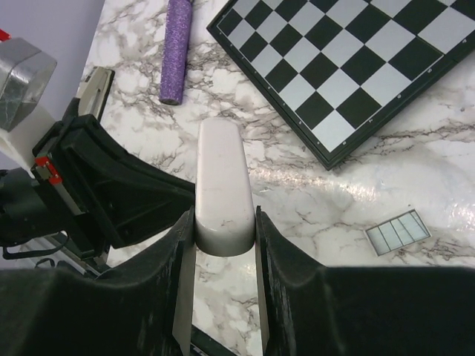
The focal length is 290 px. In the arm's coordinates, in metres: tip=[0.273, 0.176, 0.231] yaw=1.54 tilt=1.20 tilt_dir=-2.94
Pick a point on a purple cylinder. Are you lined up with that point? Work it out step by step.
Purple cylinder: at (175, 59)
Spot straight below the gripper: (227, 218)
Gap right in the image ≈ -0.220 m
Gap up in the image ≈ 0.298 m
Image right, in the arm's axes = (cos(yaw), sin(yaw)) = (cos(1.54), sin(1.54)) = (0.031, 1.000)
Image up, in the arm's axes = (-sin(yaw), cos(yaw)) = (-1.000, 0.031)
Move = gap right * image right + gap up * image up = -0.220 * (0.031, 1.000) + 0.298 * (-1.000, 0.031) = (-0.305, -0.211) m
Goal = tip + move = (0.273, 0.176) + (-0.305, -0.211) = (-0.032, -0.035) m
Length of the move = sqrt((-0.305)^2 + (-0.211)^2) = 0.371 m
Lined up (within 0.02 m)? 0.371 >= 0.02, so no
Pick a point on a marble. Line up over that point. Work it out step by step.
Marble: at (416, 165)
Spot straight below the gripper: (227, 218)
Gap right in the image ≈ 0.091 m
Gap up in the image ≈ 0.070 m
Image right, in the arm's axes = (cos(yaw), sin(yaw)) = (cos(1.54), sin(1.54)) = (0.031, 1.000)
Image up, in the arm's axes = (-sin(yaw), cos(yaw)) = (-1.000, 0.031)
Move = gap right * image right + gap up * image up = 0.091 * (0.031, 1.000) + 0.070 * (-1.000, 0.031) = (-0.067, 0.093) m
Goal = tip + move = (0.273, 0.176) + (-0.067, 0.093) = (0.206, 0.269) m
Length of the move = sqrt((-0.067)^2 + 0.093^2) = 0.115 m
Lined up before the move (within 0.02 m)? 0.115 >= 0.02, so no
